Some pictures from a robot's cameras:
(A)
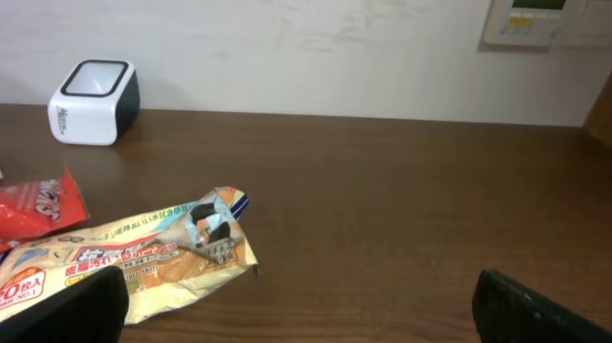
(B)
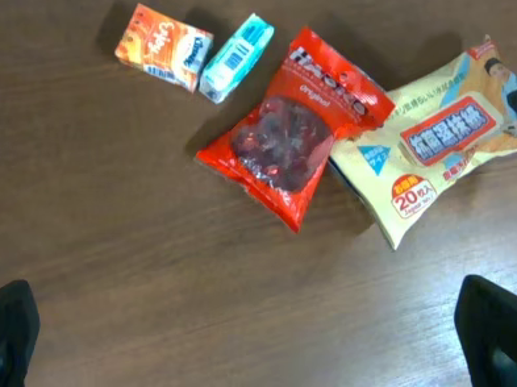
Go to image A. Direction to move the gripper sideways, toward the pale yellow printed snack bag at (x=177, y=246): left.
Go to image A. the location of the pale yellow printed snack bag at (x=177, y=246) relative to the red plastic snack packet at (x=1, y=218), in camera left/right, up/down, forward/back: 15.3 cm right, 1.7 cm down and 2.4 cm back
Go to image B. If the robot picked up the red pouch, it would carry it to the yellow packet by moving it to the right in the frame.
